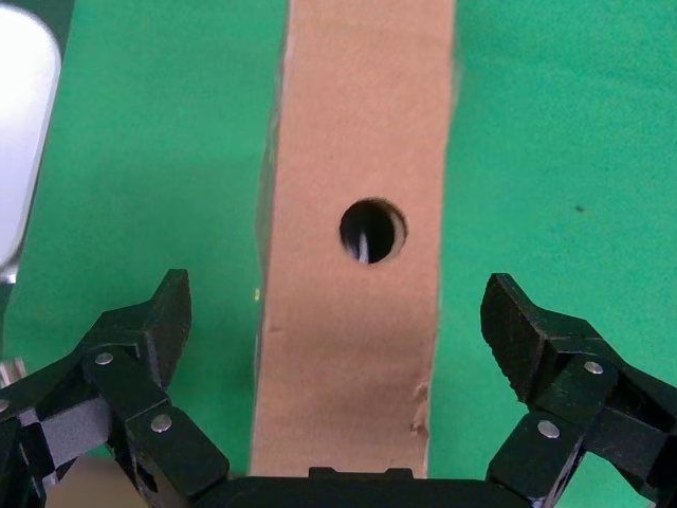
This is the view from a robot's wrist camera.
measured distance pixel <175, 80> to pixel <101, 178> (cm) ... 10.1
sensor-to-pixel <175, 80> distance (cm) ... 37.8
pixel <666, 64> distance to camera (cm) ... 43.2
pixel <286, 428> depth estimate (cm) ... 11.2
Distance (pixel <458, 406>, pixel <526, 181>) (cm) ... 20.3
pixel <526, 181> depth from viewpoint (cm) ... 41.3
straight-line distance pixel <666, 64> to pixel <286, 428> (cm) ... 49.3
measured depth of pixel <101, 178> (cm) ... 36.5
